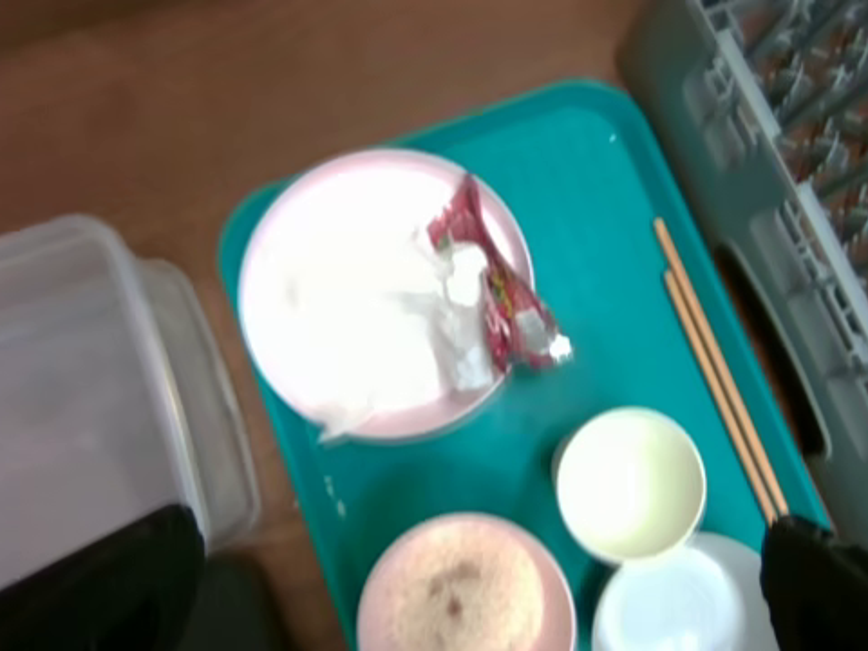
Depth reading at the white bowl at x=630, y=469 (inches)?
Maybe 12.0 inches.
Looking through the gripper camera, what's the vertical distance between the gripper's aim line and the pink bowl at x=465, y=559 (inches)?
8.5 inches down in the tool frame.
Quick check: fingertips to the pink bowl at x=465, y=559, along the approach axis, how far (inches)?
Estimated 7.6 inches.
For alignment with the pink bowl at x=465, y=559, is a left correction of the hand required?
Yes
Test item: indicate whether the white bowl at x=630, y=469 is located left or right of the gripper.
The white bowl at x=630, y=469? right.
